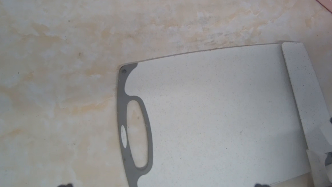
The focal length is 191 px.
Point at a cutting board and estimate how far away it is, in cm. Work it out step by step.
Location: (217, 122)
Edges: (117, 143), (297, 107)
Size in pixels = √((297 − 117)² + (143 − 107)²) = 184 px
Actual size ≈ 29.1 cm
Distance from the camera = focal length × actual size ÷ size in pixels = 191 × 29.1 ÷ 184 = 30.2 cm
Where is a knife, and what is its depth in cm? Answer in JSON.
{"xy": [303, 90], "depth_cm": 32.1}
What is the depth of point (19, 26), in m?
0.279
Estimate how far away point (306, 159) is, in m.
0.297
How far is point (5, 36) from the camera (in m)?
0.272
